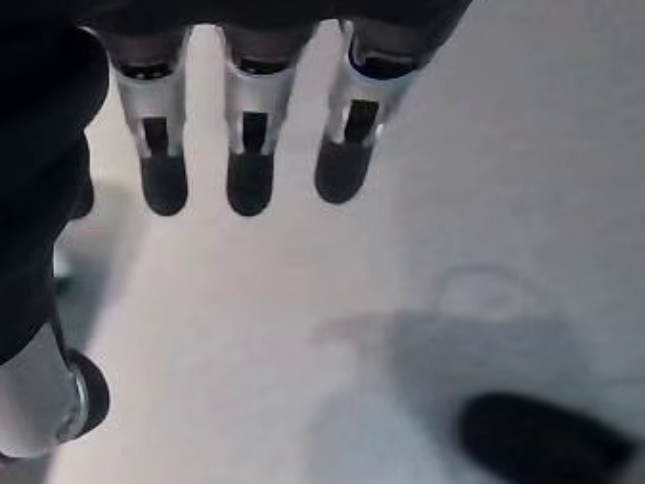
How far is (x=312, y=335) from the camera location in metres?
0.542

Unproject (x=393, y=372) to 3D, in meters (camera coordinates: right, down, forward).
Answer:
(0.058, 0.109, 0.520)

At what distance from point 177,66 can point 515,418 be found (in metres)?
0.420

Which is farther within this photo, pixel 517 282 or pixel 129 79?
pixel 517 282

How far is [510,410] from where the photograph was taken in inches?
19.32

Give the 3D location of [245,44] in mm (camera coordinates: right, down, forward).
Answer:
(-19, -47, 153)

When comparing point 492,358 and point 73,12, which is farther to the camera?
point 492,358

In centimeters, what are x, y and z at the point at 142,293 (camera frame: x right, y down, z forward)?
(-18.0, 4.9, 59.2)

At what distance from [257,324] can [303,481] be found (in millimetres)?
146

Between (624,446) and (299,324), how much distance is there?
252 mm

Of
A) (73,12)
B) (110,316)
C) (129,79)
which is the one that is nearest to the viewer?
(73,12)

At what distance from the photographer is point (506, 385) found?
1.643 feet

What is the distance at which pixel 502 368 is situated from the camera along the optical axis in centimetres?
50.4

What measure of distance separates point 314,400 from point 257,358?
0.065 m

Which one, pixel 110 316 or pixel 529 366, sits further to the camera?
pixel 110 316

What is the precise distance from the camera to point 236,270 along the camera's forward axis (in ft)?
1.881

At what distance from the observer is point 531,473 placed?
1.532 ft

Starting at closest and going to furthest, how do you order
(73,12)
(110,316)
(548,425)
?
(73,12) < (548,425) < (110,316)

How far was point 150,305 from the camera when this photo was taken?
58.6cm

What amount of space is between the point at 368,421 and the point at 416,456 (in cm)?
4.6

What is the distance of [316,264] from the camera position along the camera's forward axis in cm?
55.6

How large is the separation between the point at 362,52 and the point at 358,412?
0.431 m

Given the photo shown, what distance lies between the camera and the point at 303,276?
557 mm
